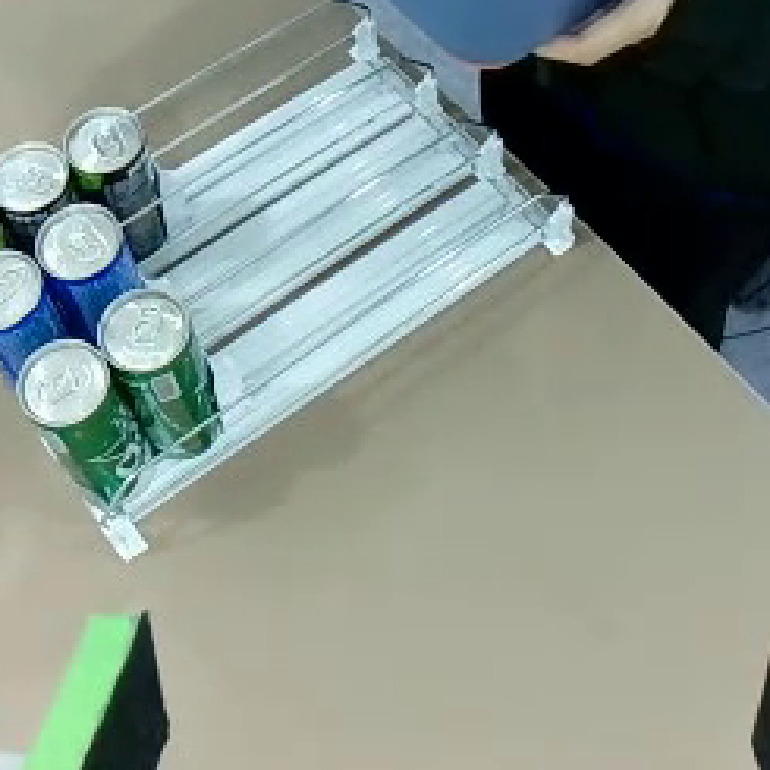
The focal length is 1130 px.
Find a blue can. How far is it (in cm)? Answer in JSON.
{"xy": [83, 249], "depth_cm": 62.6}
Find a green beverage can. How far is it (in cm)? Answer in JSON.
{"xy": [70, 397], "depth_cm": 58.3}
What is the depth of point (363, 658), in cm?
66.0
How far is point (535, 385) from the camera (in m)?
0.746
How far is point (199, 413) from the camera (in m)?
0.664
